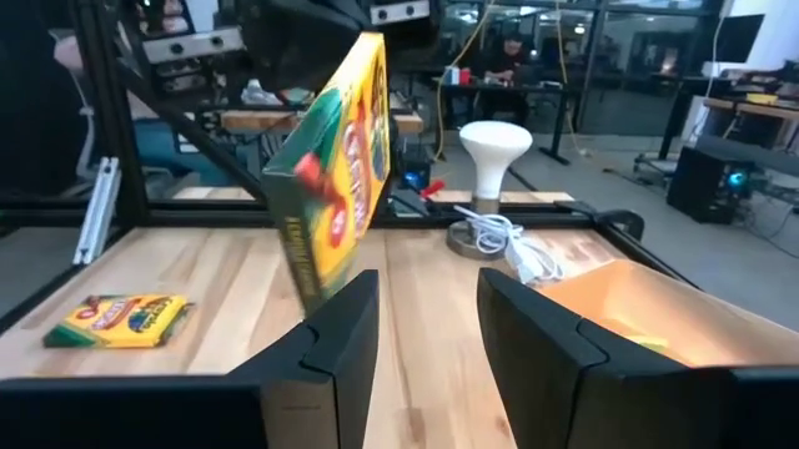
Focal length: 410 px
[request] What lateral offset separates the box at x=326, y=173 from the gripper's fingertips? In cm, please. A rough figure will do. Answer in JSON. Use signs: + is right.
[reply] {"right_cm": -3}
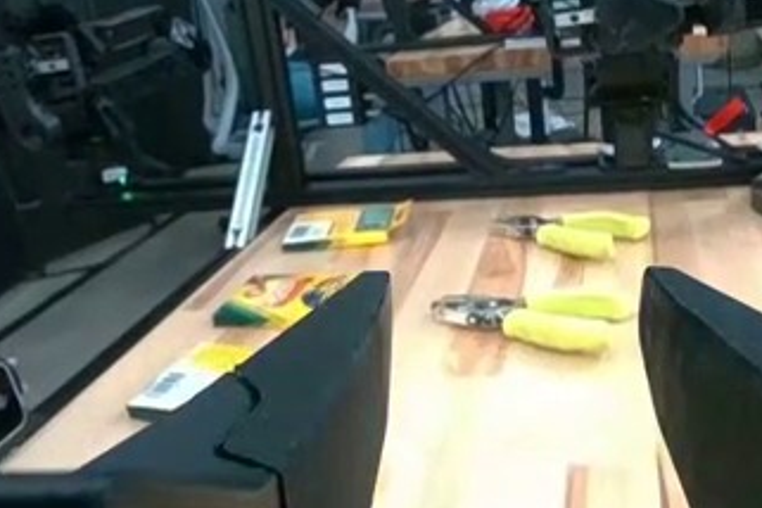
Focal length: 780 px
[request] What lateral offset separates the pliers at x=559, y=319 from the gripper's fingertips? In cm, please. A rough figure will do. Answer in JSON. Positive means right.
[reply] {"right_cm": 5}
